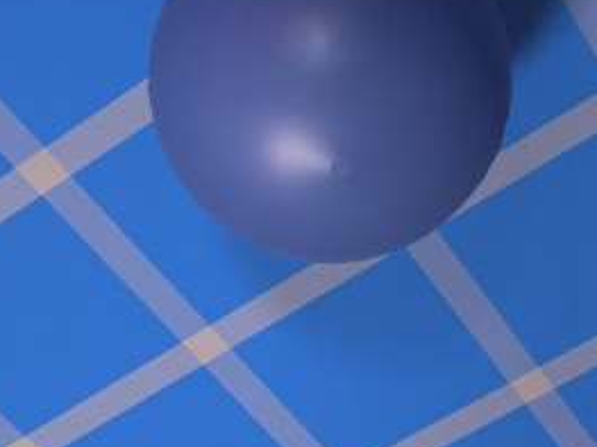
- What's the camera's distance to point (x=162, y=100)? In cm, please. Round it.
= 21
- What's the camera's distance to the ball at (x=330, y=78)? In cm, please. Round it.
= 19
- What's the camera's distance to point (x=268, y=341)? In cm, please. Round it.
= 30
